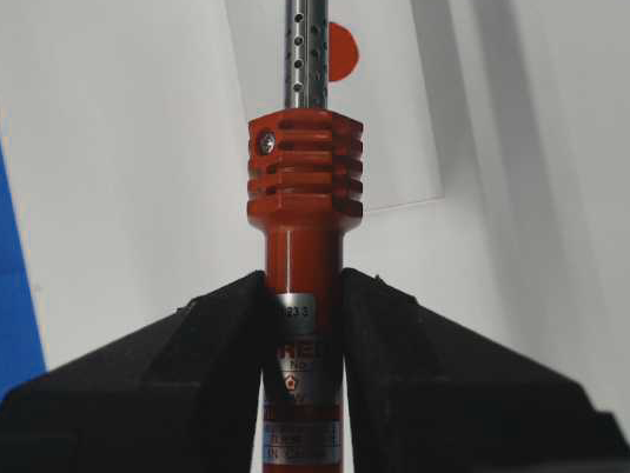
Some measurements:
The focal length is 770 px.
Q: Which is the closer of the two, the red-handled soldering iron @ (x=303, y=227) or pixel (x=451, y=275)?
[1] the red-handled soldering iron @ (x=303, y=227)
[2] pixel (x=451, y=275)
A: 1
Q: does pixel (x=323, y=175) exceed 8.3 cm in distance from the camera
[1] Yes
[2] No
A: 1
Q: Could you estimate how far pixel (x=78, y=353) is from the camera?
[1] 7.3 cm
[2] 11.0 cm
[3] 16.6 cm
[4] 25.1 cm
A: 4
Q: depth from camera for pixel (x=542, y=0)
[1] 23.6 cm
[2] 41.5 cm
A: 1
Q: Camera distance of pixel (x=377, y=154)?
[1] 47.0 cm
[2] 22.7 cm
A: 2
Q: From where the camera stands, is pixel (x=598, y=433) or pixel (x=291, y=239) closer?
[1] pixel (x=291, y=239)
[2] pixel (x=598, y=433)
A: 2
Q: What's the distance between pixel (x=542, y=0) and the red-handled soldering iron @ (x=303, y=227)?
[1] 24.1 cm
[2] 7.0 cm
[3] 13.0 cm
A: 3
